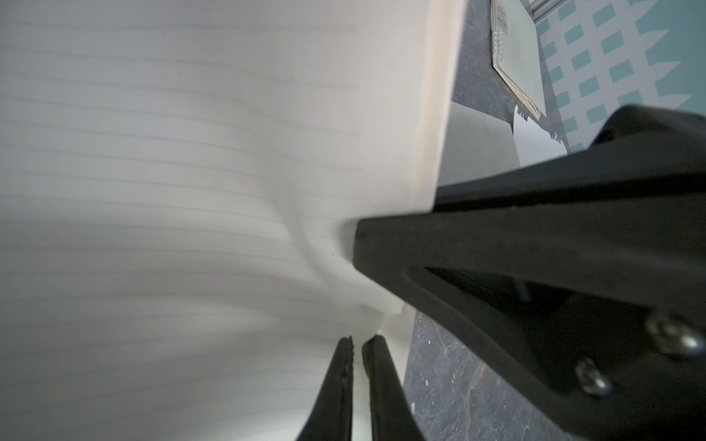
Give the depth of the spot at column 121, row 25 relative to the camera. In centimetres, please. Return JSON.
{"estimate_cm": 9.9}

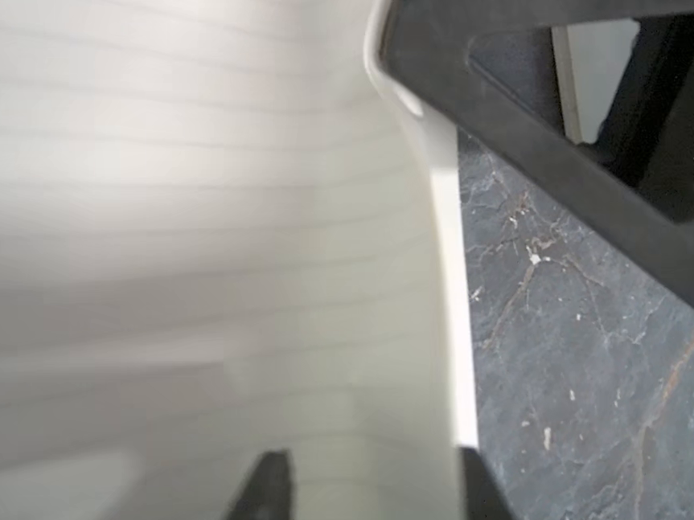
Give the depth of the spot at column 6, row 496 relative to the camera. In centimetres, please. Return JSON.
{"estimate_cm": 9.5}

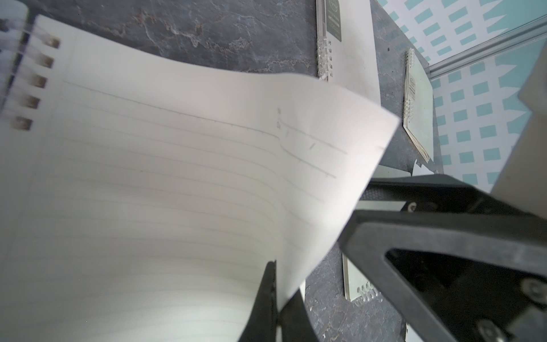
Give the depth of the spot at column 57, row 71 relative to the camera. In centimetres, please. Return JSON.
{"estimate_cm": 9.6}

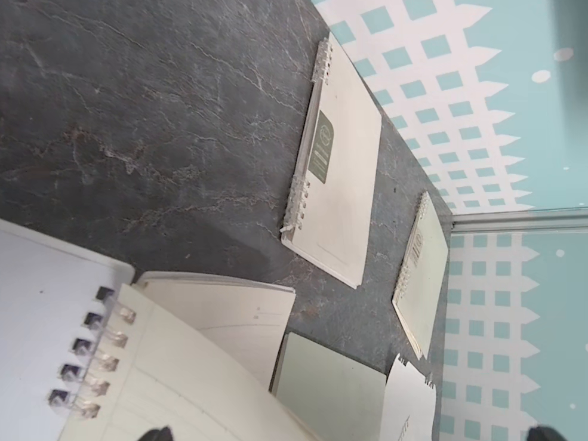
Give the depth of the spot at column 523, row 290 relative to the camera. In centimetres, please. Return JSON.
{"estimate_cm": 75.1}

